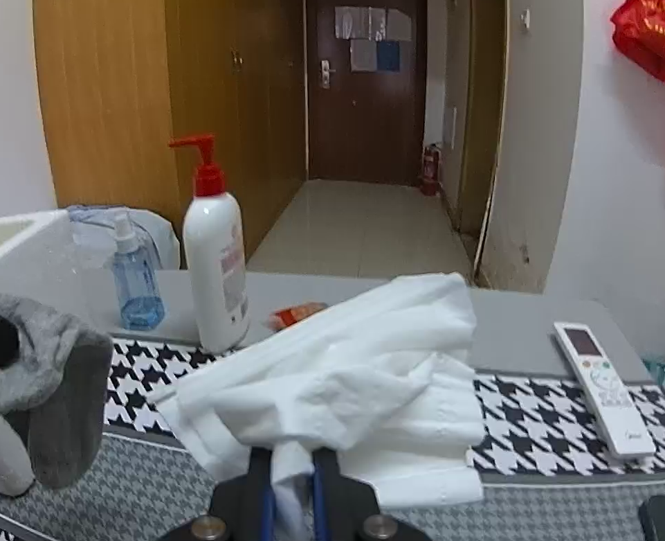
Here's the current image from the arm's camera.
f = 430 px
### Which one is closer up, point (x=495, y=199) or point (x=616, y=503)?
That's point (x=616, y=503).

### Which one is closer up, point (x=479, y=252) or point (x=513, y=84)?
That's point (x=513, y=84).

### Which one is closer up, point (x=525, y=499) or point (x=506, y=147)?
That's point (x=525, y=499).

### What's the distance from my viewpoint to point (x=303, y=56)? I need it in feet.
11.2 feet.

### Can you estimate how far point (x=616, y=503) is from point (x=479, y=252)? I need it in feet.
roughly 6.5 feet

